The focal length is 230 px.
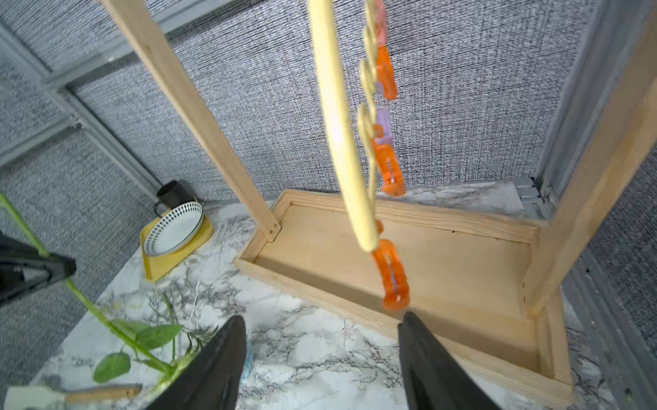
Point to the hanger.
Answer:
(341, 117)

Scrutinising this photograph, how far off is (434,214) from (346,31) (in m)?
0.363

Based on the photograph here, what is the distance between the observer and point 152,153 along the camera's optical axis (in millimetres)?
773

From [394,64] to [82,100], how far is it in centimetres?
89.5

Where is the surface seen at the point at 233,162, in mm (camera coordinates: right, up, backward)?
(-180, 71, -475)

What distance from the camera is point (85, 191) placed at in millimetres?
723

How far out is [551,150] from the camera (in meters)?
0.428

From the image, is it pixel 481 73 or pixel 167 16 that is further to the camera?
pixel 167 16

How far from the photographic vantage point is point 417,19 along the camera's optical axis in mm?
374

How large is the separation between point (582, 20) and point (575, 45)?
3.1 centimetres

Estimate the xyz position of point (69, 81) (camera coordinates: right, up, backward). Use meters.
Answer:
(-0.659, 0.288, -0.600)

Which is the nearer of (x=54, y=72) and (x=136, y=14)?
(x=136, y=14)

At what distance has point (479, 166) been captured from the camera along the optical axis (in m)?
0.517

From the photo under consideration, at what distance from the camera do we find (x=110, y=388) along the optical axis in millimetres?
483

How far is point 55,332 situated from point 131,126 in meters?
0.584

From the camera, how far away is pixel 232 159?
47.0 cm

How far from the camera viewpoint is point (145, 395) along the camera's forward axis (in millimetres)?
456

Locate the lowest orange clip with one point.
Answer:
(390, 277)

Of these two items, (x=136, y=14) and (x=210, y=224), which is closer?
(x=136, y=14)
